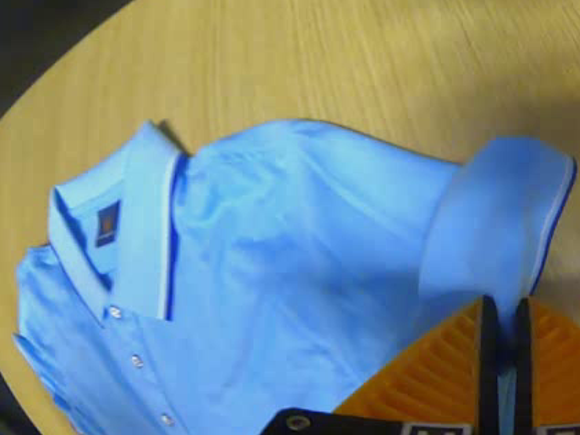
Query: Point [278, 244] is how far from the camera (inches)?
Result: 8.3 inches
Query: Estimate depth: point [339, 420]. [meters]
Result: 0.085 meters
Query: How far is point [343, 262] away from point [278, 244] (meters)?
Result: 0.035 meters
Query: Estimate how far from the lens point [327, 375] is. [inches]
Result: 7.5 inches
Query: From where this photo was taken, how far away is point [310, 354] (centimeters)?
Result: 19.6 centimeters
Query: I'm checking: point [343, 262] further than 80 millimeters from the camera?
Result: Yes
